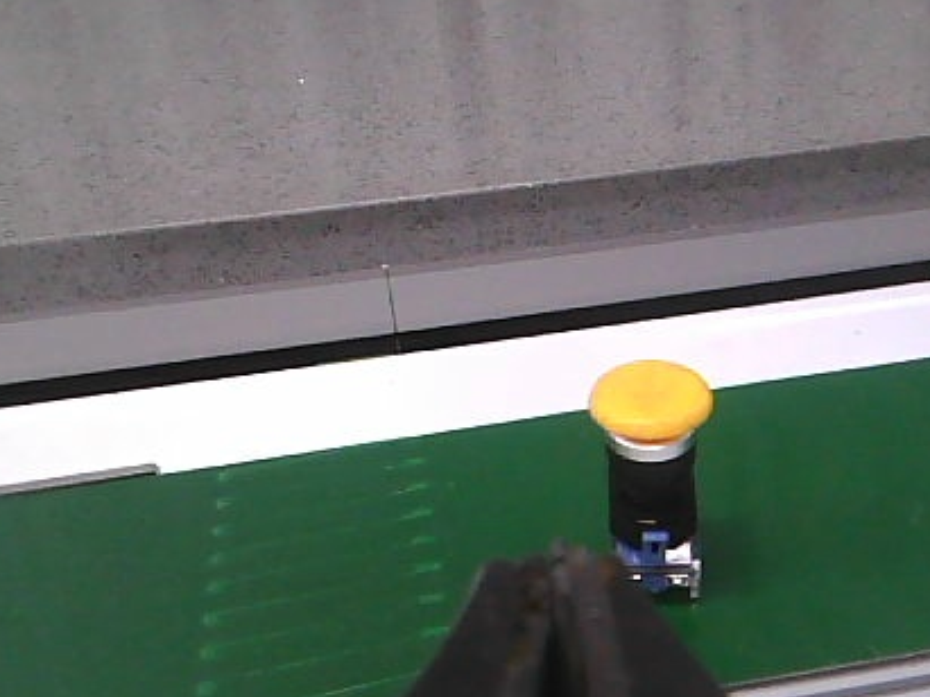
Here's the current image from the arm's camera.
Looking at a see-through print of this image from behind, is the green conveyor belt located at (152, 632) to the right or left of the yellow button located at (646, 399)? right
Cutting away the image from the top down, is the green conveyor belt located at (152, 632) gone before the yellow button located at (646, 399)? no
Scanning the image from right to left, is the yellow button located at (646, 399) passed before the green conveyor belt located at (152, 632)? yes
